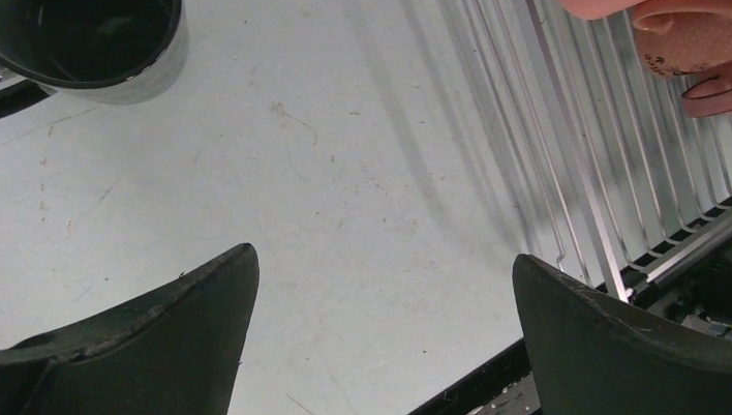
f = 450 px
<question>closer one? the point at (615, 348) / the point at (322, 295)</question>
<answer>Going with the point at (615, 348).</answer>
<question>Camera-to-point at (102, 203) range? A rough figure will do.</question>
<answer>11in.</answer>
<question>Find the distance between the point at (615, 348) and the point at (322, 295). A rough figure will do.</question>
<answer>They're about 11in apart.</answer>
